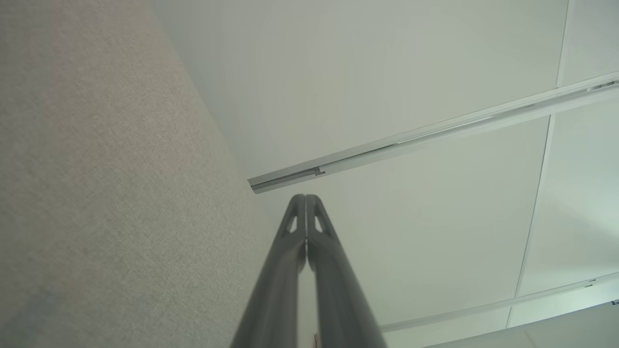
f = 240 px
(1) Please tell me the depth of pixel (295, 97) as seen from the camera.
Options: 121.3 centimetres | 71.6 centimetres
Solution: 71.6 centimetres
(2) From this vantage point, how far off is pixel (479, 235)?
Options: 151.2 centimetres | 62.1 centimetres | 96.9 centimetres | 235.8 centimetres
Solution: 96.9 centimetres
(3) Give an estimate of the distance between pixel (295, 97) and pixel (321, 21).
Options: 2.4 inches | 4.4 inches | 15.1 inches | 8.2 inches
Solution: 8.2 inches
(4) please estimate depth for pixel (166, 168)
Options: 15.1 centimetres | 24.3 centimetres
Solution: 24.3 centimetres
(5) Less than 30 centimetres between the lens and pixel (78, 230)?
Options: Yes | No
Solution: Yes
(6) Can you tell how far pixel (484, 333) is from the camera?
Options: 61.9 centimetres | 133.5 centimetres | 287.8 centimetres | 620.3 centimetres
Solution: 133.5 centimetres
